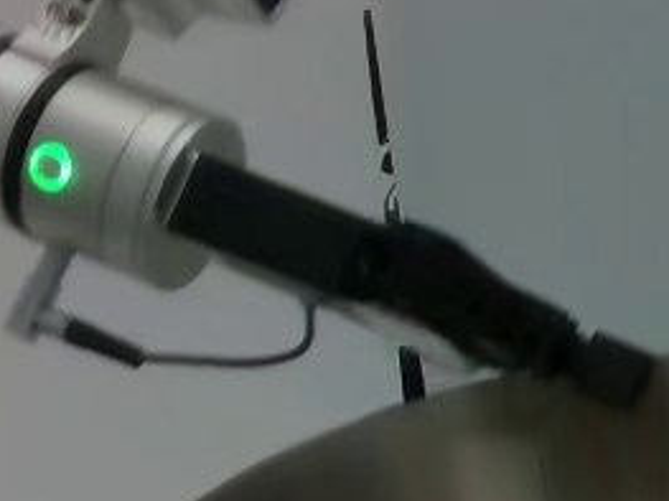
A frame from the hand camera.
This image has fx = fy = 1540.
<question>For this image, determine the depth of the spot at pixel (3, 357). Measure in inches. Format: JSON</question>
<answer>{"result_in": 34.2}</answer>
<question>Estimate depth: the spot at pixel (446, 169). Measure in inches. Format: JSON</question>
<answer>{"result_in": 38.0}</answer>
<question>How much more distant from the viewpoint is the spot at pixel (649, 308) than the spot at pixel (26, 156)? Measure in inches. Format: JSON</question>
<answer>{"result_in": 13.3}</answer>
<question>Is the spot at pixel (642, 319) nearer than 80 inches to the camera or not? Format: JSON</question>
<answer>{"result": true}</answer>
